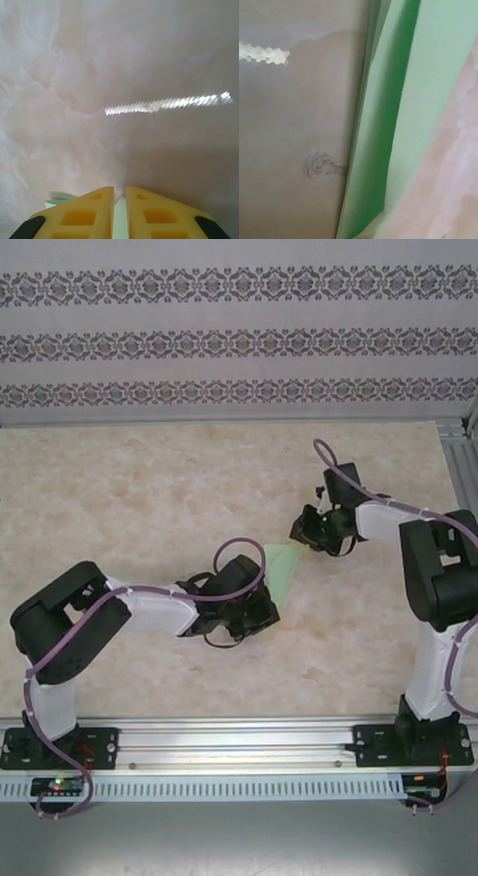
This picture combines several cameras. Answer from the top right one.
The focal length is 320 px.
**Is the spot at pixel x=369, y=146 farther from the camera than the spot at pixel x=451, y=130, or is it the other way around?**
the spot at pixel x=451, y=130

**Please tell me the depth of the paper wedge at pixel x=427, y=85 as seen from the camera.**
around 8.2 cm

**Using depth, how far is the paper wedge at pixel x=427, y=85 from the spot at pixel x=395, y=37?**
around 1.6 cm

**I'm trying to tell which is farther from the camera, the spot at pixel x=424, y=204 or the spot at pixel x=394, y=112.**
the spot at pixel x=424, y=204

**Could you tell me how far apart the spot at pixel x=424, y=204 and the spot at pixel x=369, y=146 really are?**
around 4.2 cm

